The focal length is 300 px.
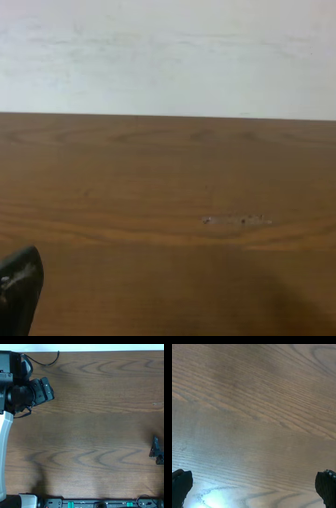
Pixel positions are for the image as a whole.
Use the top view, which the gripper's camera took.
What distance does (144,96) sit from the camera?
23.76 inches

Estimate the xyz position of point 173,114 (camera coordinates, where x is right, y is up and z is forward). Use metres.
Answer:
(0.012, 0.109, 0.618)

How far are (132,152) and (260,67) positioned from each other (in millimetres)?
288

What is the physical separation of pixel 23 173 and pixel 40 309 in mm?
235

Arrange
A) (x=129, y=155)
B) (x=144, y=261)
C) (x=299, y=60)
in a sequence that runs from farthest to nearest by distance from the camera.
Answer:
(x=299, y=60) > (x=129, y=155) > (x=144, y=261)

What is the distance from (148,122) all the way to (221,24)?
0.22m

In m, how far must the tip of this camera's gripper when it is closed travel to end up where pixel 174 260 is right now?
0.22

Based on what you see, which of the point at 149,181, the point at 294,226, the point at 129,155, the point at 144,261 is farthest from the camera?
the point at 129,155

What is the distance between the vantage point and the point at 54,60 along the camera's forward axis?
1.914ft

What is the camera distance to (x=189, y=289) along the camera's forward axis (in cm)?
27.9

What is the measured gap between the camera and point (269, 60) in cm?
54.4

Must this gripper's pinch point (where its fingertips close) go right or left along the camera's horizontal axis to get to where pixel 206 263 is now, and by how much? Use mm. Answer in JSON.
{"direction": "right", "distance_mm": 33}

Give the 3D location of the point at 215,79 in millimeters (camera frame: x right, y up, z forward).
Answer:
(91, 169, 573)

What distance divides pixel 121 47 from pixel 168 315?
0.47 m

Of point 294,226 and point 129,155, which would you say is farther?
point 129,155

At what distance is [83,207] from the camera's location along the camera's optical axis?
15.05 inches

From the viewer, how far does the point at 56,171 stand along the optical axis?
1.492ft

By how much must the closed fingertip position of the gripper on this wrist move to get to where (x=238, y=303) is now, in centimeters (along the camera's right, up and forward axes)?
(5.7, -8.6, 17.1)

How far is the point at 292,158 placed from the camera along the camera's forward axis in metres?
0.47

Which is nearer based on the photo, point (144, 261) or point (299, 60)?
point (144, 261)

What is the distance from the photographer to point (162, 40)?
545mm

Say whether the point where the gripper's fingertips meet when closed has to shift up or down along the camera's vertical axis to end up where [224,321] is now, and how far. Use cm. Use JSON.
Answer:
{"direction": "down", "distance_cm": 9.5}

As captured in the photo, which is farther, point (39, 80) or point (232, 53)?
point (39, 80)

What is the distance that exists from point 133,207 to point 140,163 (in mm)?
104

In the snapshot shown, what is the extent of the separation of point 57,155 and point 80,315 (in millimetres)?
294

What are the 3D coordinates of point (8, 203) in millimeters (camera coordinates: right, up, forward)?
(-199, -45, 393)

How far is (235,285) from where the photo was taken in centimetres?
28.0
